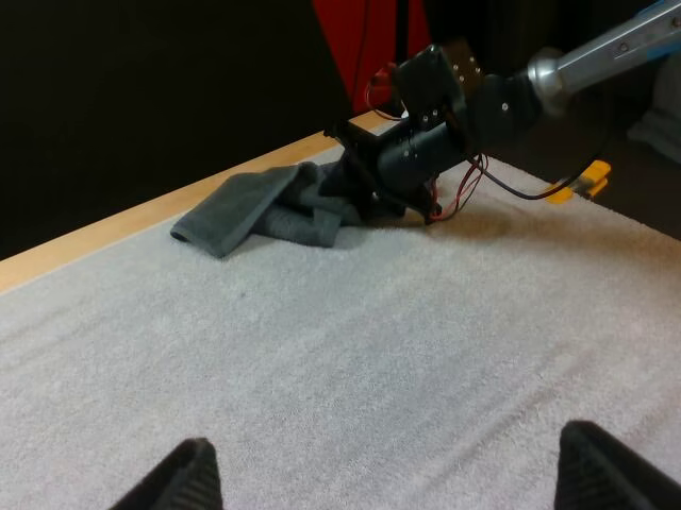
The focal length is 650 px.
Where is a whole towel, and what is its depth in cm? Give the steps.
Location: (278, 202)
Edge pixels: (182, 217), (349, 202)
Size in pixels = √((349 - 182)² + (217 - 202)²) = 168 px
Physical size ≈ 17.7 cm
Depth = focal length × physical size / size in pixels = 650 × 17.7 / 168 = 68.5 cm
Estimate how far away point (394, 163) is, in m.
0.615
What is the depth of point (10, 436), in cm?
48.6
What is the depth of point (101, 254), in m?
0.645
